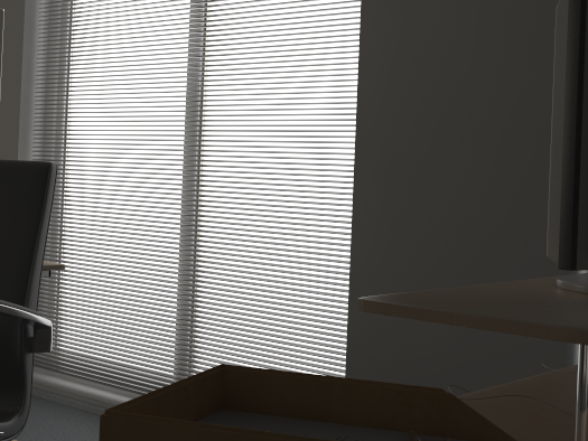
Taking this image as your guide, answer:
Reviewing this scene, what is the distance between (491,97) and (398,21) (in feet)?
1.46

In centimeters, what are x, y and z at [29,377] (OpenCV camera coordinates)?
(-58, 35, 222)

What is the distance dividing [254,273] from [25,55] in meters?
1.74

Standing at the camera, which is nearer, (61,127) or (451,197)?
(451,197)

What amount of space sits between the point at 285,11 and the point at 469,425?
309 centimetres

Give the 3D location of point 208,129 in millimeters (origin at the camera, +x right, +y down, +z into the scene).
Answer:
(-353, -379, 4109)

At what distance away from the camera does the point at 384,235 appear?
3295 millimetres

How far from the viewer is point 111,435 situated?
0.78 m

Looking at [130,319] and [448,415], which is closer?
[448,415]

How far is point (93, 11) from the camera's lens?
14.7 ft

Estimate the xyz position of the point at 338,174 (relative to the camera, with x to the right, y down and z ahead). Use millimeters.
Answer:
(165, -172, 3656)

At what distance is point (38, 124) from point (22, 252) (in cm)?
268

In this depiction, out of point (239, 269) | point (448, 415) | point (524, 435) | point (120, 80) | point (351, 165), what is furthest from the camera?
point (120, 80)

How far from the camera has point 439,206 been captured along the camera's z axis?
10.3ft

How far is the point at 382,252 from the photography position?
10.8 feet

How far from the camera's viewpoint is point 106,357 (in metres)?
4.34

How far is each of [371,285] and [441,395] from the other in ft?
7.95

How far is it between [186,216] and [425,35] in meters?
1.44

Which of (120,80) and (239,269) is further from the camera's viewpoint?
(120,80)

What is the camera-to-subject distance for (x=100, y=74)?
458 centimetres

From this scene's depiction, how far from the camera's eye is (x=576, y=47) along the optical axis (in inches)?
48.6

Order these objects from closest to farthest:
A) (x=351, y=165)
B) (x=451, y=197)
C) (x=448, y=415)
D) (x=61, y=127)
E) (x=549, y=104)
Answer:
(x=448, y=415) < (x=549, y=104) < (x=451, y=197) < (x=351, y=165) < (x=61, y=127)

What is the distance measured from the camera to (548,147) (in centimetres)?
290
